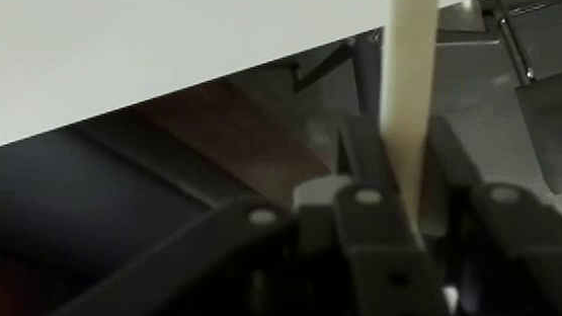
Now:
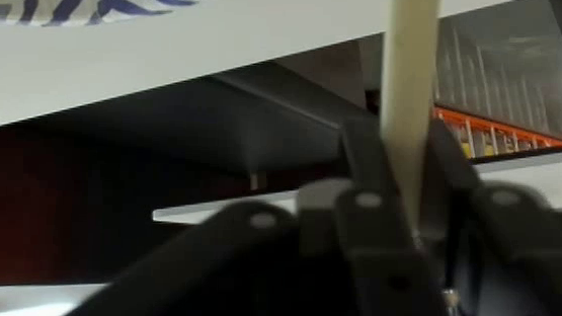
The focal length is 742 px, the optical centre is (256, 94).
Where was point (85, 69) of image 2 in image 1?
[64, 67]
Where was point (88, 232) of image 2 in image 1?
out of view
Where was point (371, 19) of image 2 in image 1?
[365, 8]
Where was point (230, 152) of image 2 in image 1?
hidden
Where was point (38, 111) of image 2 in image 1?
[8, 137]
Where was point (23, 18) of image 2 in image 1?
out of view
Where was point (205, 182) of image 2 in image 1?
out of view
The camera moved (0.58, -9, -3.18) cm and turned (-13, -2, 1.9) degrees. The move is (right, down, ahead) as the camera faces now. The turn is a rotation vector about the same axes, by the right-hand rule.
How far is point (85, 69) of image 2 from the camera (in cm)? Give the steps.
In image 1: (64, 67)
Lens distortion: small
Corrected for the turn = (64, 67) rotated by (13, 2, -1.9) degrees = (82, -99)
Shift in y = -99 - 69 = -168 px
Pixels from centre = -99 - 94 = -193 px
Depth = (focal length * move down - pixels from centre * move ahead) / shift = (742 * (-9) - (-193) * (-3.18)) / (-168) = (-6678 - 613.74) / (-168) = -7291.74 / (-168) = 43.4 cm
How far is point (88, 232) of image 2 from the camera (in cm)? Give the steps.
In image 1: out of view, so can't triangulate
Depth by eye ~ 172.2 cm
